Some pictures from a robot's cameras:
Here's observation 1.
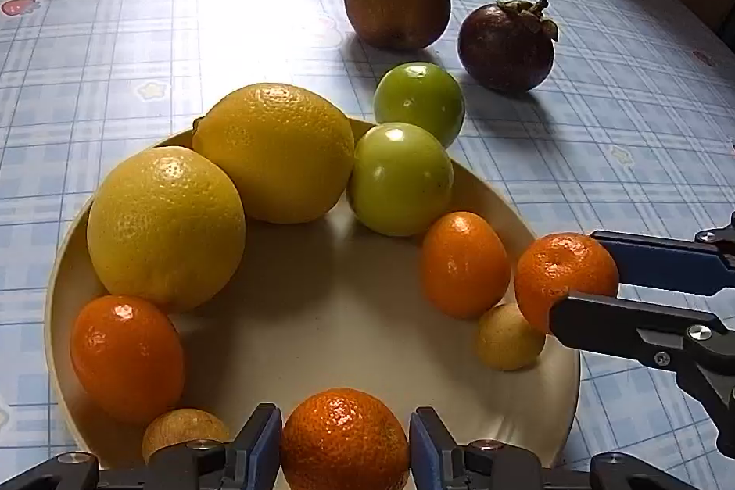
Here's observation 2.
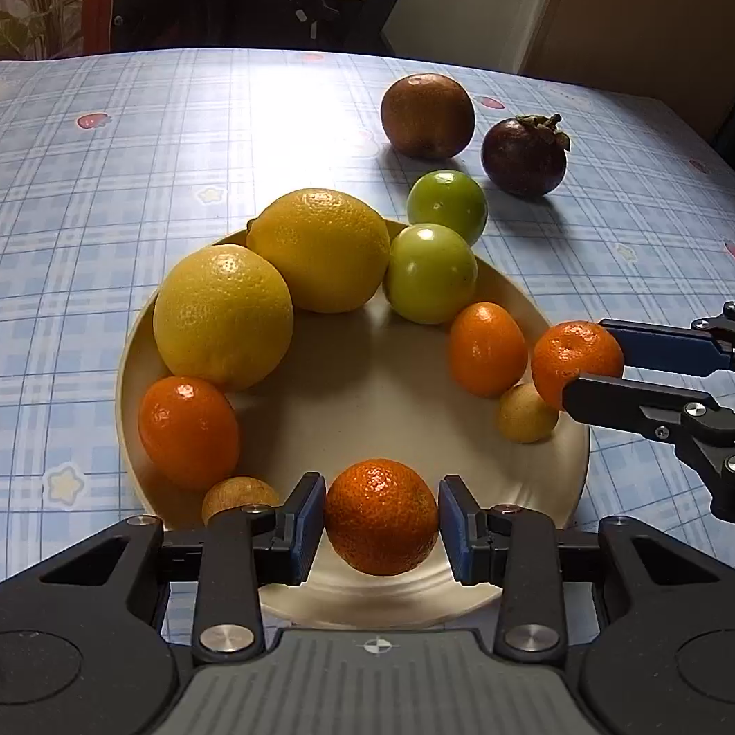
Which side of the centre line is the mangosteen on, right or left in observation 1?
right
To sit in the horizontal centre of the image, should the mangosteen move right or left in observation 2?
left
